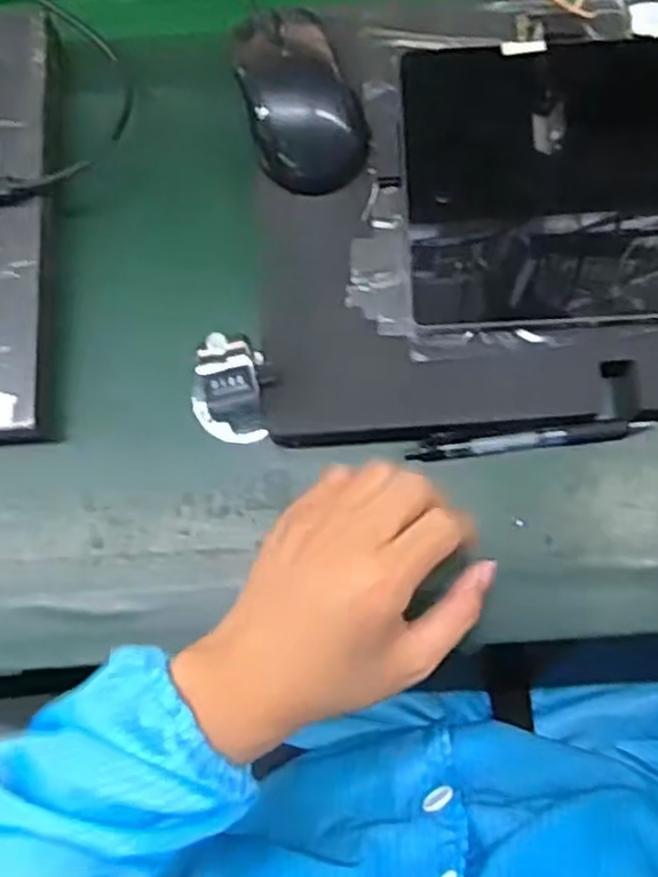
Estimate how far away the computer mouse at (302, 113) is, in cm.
45.5
